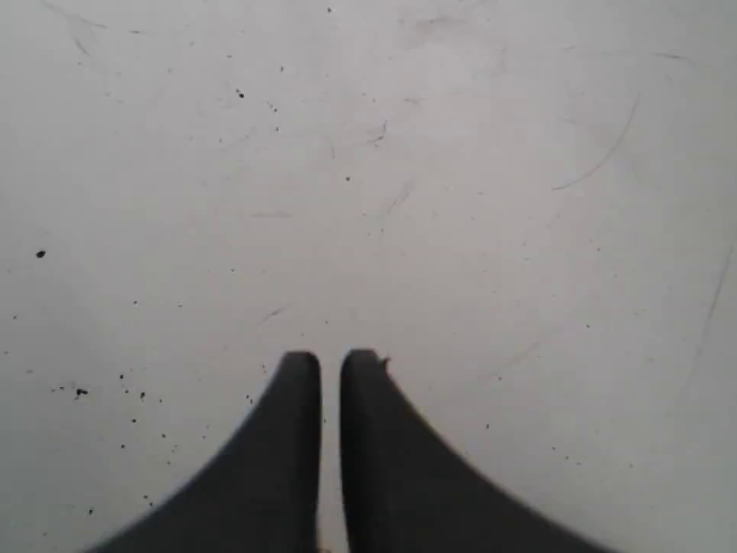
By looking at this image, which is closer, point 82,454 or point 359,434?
point 359,434

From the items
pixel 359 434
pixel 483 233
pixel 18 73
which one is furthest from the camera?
pixel 483 233

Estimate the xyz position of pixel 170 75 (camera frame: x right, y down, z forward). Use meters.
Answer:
(-0.068, -0.069, 0.230)

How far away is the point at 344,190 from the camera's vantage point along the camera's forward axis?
0.826 ft

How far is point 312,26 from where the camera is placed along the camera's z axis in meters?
0.239

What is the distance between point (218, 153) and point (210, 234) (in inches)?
1.14

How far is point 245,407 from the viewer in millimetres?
256

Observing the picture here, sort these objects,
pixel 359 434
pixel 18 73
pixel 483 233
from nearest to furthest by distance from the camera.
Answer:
pixel 359 434 → pixel 18 73 → pixel 483 233

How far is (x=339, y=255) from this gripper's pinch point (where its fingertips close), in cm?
13.6

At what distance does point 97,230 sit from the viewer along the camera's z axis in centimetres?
23.2

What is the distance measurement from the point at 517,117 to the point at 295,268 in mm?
101

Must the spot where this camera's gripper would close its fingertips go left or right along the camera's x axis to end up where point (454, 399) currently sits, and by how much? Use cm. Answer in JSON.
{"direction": "right", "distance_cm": 4.0}

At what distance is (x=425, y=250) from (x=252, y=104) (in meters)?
0.084

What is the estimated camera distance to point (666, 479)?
308 mm

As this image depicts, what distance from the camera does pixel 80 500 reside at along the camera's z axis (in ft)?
0.806

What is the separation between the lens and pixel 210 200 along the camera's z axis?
240mm

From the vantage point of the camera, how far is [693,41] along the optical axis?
0.277 metres

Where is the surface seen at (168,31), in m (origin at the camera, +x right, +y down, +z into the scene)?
(-0.068, -0.083, 0.227)

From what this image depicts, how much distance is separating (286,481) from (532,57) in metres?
0.224

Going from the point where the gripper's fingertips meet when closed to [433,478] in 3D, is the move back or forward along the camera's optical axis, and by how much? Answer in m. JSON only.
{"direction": "back", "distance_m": 0.045}

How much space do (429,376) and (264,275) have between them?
76 millimetres

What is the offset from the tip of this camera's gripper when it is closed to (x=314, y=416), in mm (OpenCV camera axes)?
(-1, -3, -27)

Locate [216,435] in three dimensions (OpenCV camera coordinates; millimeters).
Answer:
(-56, 58, 255)

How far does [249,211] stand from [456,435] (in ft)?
0.394

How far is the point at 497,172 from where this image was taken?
26.6 cm

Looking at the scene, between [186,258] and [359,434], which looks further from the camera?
[186,258]

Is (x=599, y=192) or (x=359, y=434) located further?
(x=599, y=192)
